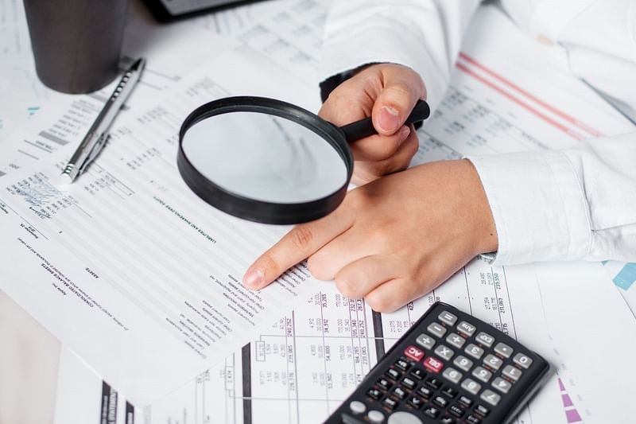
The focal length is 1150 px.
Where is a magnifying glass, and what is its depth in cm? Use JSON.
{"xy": [269, 158], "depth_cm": 72.7}
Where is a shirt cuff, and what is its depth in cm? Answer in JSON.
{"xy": [536, 207], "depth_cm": 81.9}
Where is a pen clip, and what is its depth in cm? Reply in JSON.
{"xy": [94, 152], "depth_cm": 85.4}
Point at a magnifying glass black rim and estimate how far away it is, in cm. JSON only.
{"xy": [254, 204], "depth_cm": 67.7}
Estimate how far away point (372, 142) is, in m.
0.805
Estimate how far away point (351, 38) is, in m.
0.927
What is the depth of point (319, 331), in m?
0.767
